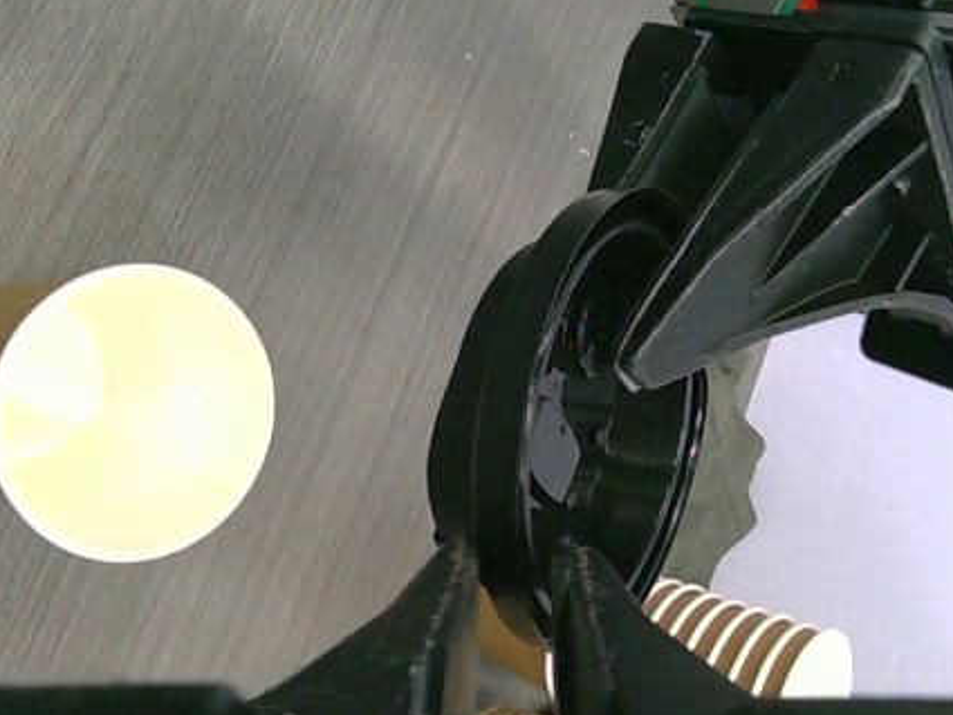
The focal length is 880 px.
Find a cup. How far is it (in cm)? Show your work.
Pixel: (167, 400)
Endpoints: (4, 493), (215, 288)
Apparent size = √((215 − 4)² + (493 − 288)²) = 294 px
Actual size ≈ 8.2 cm
Depth = focal length × actual size / apparent size = 880 × 8.2 / 294 = 24.5 cm
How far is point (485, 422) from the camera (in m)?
0.141
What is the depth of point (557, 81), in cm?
51.9
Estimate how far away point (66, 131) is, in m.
0.309
